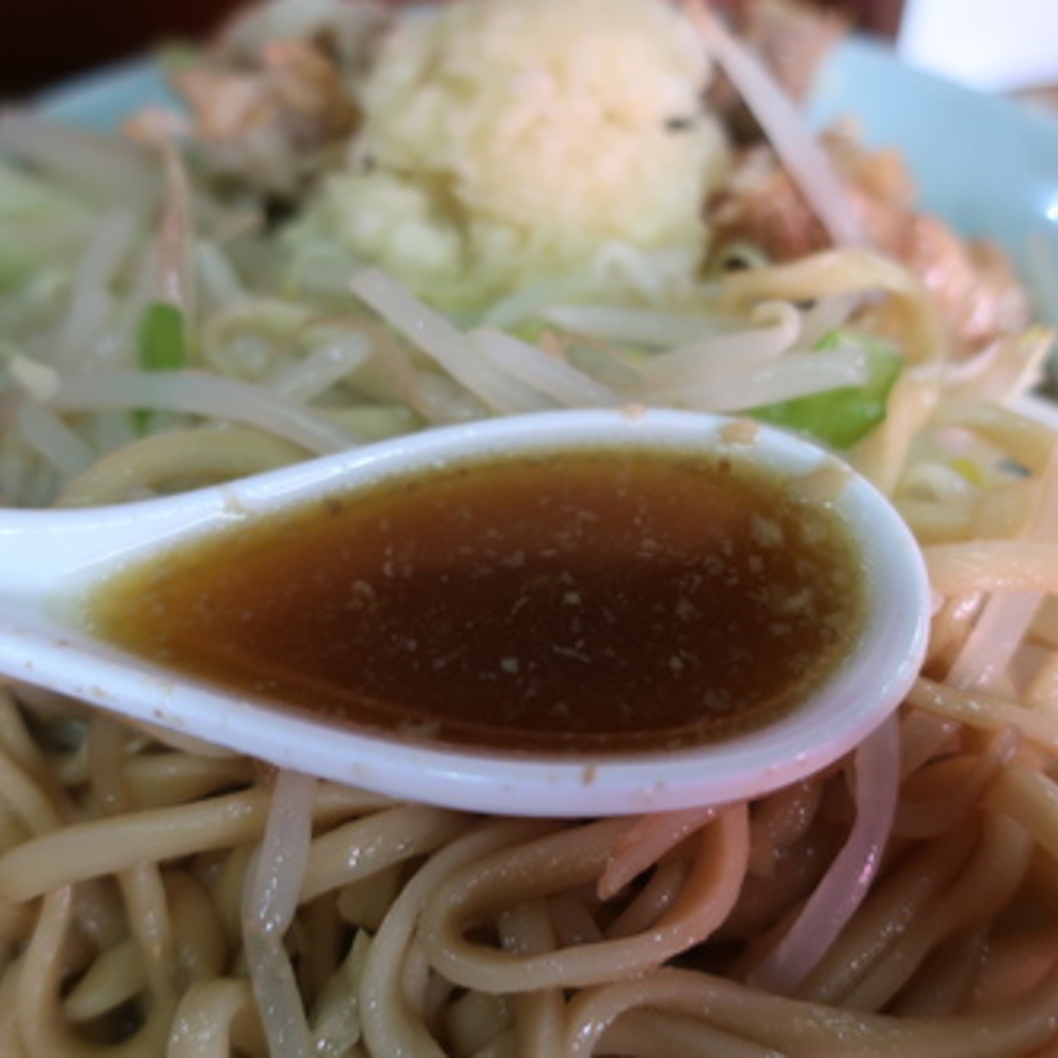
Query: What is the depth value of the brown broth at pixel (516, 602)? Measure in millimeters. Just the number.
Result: 142
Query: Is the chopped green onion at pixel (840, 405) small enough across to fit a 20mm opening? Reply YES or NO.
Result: YES
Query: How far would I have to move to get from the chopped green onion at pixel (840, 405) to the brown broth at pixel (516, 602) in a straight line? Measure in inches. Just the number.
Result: 1.5
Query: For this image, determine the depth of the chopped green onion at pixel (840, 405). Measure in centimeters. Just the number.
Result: 16.0
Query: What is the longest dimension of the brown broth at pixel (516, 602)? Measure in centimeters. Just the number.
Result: 6.5
